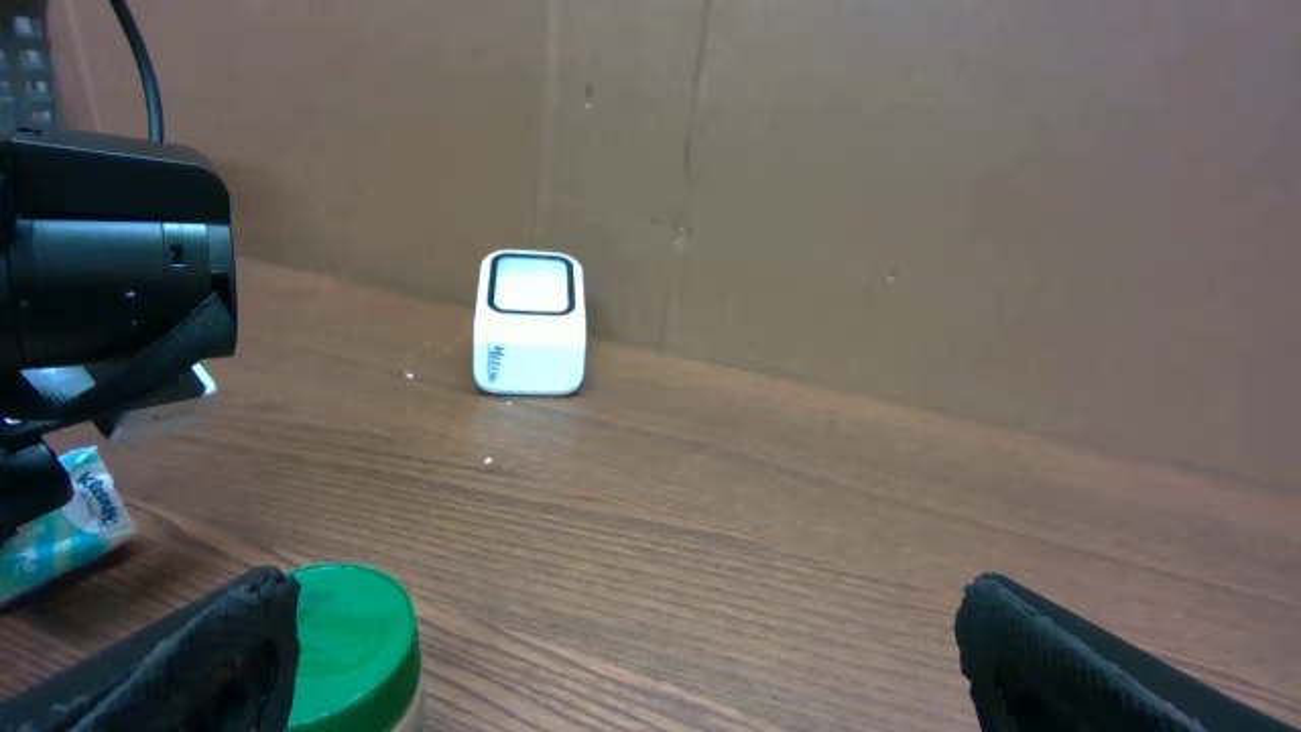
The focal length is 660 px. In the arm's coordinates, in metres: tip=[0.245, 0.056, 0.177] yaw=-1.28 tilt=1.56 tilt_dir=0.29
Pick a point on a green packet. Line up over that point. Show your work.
Green packet: pixel (78, 531)
Where the gripper would land: below the image
Error right in the image ≈ -0.237 m
Error up in the image ≈ 0.160 m
Image right, in the arm's axes = (cos(yaw), sin(yaw)) = (cos(-1.28), sin(-1.28)) = (0.287, -0.958)
Image up, in the arm's axes = (-sin(yaw), cos(yaw)) = (0.958, 0.287)
Move = error right × image right + error up × image up = -0.237 × (0.287, -0.958) + 0.160 × (0.958, 0.287) = (0.085, 0.273) m
New position = tip + move = (0.245, 0.056) + (0.085, 0.273) = (0.330, 0.329) m
Distance to move = √(0.085² + 0.273²) = 0.286 m
Lined up before moving (within 0.02 m)? 0.286 ≥ 0.02, so no
